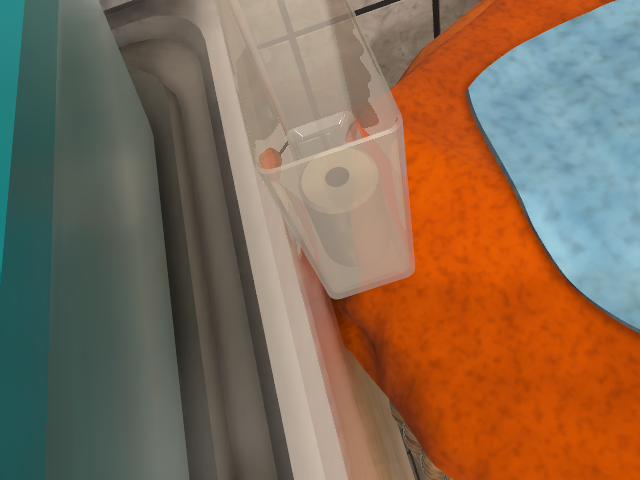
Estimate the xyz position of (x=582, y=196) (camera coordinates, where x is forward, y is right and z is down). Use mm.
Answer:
(329, 158, -26)

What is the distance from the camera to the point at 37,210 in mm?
84

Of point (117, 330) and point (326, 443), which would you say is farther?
point (326, 443)

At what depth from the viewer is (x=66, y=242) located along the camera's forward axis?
0.127m

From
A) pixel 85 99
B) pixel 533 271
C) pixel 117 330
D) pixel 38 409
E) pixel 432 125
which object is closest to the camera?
pixel 38 409

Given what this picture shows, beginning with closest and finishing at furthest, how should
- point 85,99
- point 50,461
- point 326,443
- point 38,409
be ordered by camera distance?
point 38,409 < point 50,461 < point 85,99 < point 326,443

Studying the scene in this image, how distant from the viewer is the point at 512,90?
0.384 m

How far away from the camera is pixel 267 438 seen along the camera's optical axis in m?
0.200

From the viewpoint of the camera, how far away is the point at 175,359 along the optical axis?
203mm

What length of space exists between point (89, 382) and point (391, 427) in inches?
24.03

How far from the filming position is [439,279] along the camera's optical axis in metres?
0.335

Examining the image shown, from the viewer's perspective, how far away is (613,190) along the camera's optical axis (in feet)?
1.082

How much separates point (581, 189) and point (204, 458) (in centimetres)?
26.6

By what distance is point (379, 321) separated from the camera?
0.339 meters

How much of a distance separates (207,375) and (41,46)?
13.6 cm

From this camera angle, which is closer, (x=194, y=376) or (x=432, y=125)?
(x=194, y=376)

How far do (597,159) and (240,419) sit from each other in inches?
10.75

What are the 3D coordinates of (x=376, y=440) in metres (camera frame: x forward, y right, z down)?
(0.383, 0.039, 0.140)

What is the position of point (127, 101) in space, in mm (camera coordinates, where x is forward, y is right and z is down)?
(228, -80, -58)

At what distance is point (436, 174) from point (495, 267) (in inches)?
2.68

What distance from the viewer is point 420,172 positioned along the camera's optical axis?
34.9 cm

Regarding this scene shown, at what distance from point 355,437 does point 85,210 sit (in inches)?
6.91

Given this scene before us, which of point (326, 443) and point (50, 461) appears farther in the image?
point (326, 443)
